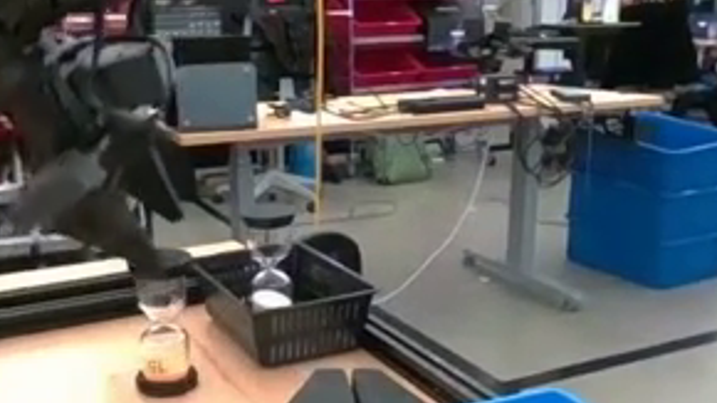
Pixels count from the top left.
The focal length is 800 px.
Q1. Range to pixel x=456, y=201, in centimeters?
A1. It's 467.2 centimeters away.

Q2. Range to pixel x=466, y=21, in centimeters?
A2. It's 516.2 centimeters away.

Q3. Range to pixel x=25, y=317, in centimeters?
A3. It's 66.4 centimeters away.

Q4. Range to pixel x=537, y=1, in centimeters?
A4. It's 547.7 centimeters away.

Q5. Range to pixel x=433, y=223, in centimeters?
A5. It's 422.2 centimeters away.

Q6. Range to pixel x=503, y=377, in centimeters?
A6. It's 250.9 centimeters away.

